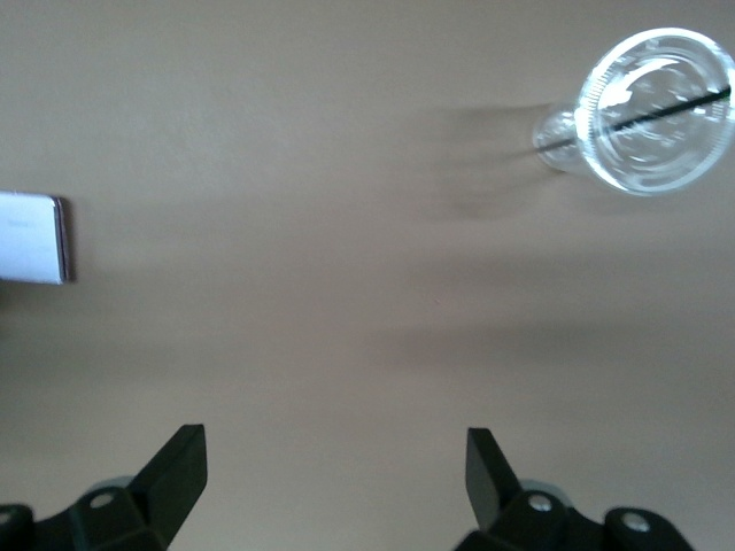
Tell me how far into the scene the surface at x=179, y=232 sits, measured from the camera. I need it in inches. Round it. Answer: 17 inches from the camera.
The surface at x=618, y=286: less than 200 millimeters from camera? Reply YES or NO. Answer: NO
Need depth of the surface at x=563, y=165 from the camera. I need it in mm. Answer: It's 404 millimeters away.
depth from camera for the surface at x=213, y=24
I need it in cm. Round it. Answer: I'd say 40 centimeters.
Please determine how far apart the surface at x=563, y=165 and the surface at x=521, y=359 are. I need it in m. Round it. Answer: ~0.20 meters
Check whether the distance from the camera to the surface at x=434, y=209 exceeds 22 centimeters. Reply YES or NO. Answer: YES
